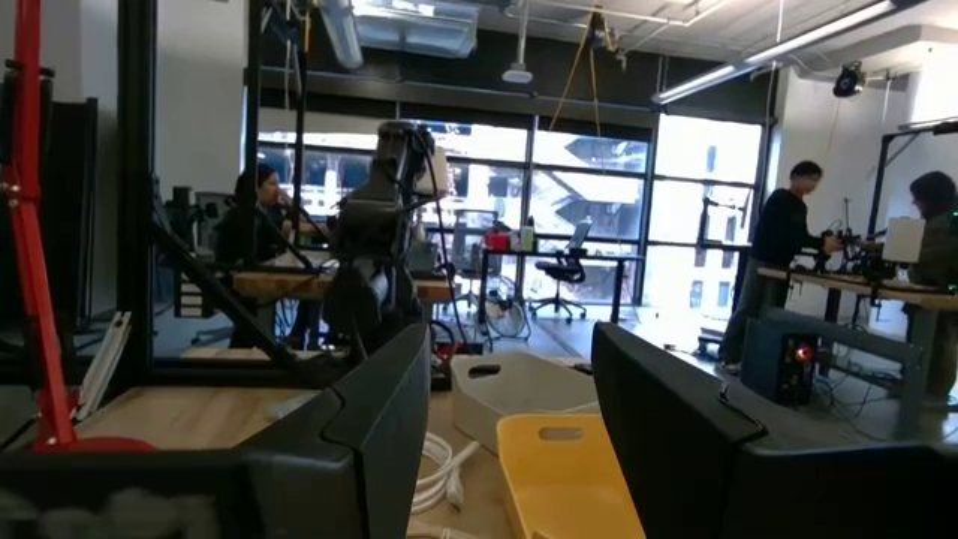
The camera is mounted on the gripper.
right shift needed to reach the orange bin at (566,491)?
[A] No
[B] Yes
[B]
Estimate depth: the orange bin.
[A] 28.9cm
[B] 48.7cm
[B]
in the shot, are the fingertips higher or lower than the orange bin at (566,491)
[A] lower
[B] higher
[B]
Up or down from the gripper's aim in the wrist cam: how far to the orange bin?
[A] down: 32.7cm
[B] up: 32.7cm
[A]
